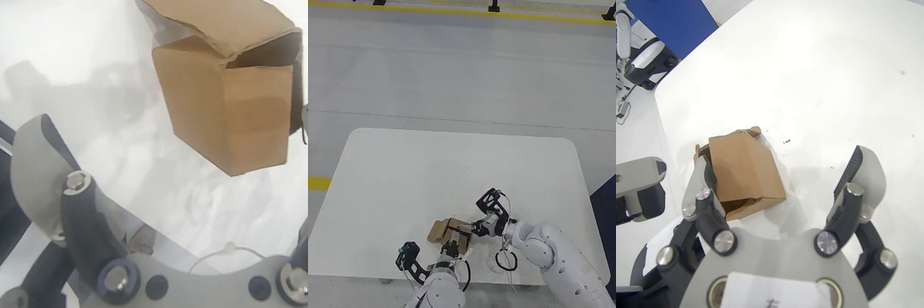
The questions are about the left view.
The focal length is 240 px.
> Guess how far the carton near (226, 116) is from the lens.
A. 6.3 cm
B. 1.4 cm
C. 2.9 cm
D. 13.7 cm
D.
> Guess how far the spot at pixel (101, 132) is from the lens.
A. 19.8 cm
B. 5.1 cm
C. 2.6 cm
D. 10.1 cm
A.
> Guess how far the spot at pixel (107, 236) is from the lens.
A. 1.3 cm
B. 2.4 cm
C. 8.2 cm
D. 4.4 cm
C.
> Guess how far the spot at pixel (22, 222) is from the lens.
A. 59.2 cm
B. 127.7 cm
A.
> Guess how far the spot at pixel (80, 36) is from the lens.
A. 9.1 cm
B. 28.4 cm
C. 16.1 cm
C.
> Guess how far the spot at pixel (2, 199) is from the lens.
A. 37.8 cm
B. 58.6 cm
B.
